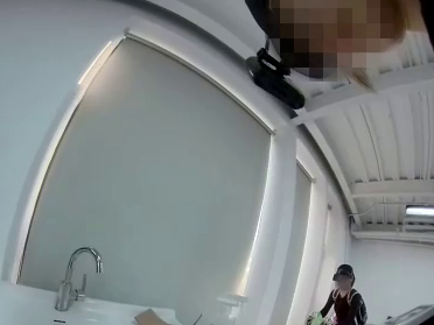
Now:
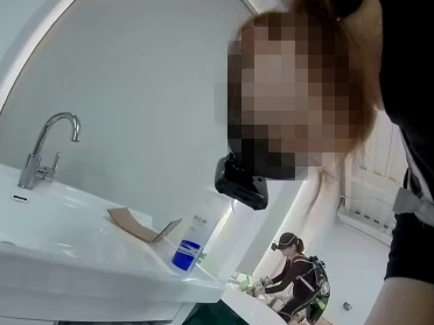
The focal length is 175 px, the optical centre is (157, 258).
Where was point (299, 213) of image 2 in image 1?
[314, 252]
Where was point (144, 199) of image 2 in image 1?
[164, 290]
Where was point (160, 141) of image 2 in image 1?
[168, 237]
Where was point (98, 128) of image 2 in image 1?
[114, 239]
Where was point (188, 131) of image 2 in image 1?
[190, 220]
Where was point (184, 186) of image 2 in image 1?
[198, 269]
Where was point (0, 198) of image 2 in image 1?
[42, 324]
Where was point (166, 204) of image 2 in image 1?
[185, 289]
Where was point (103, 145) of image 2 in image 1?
[120, 252]
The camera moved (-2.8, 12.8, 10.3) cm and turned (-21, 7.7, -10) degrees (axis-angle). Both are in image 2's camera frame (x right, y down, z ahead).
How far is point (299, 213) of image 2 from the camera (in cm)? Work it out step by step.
Match in image 1: (314, 252)
Lens distortion: too large to triangulate
Depth ≈ 179.4 cm
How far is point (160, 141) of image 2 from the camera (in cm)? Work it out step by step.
Match in image 1: (168, 237)
Lens distortion: too large to triangulate
Depth ≈ 81.9 cm
